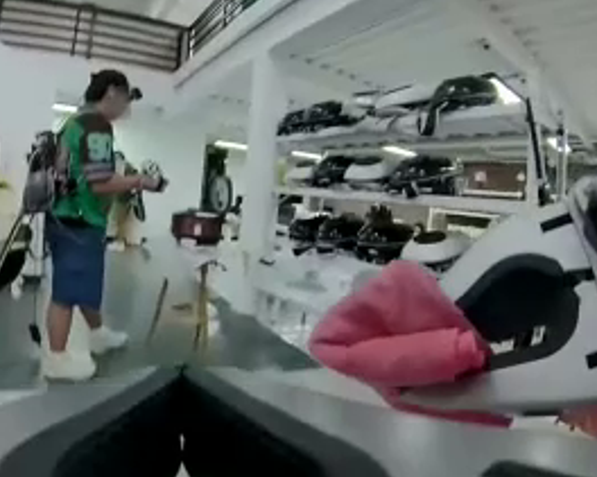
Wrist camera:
Say the depth of the cloth at pixel (401, 326). Roughly is fine.
=> 16cm from the camera.
Which sits further from the lens, the spot at (78, 64) or the spot at (229, 132)?
=> The farther one is the spot at (229, 132).
Work out how far the spot at (430, 102) is from the cloth at pixel (401, 326). Roughly is fine.
=> It's about 199cm.
How far is the spot at (186, 229) from me, looking through this camera? Roughly is fine.
=> Approximately 206cm.
Is the distance from the camera to the spot at (424, 19) smaller than the distance from the camera to the spot at (430, 102)?
=> No
distance the spot at (202, 310) and the spot at (344, 261)
Roughly is fine.
=> About 97cm, straight-line.
what is distance of the spot at (202, 310) to the camera
Roughly is fine.
=> Roughly 218cm.
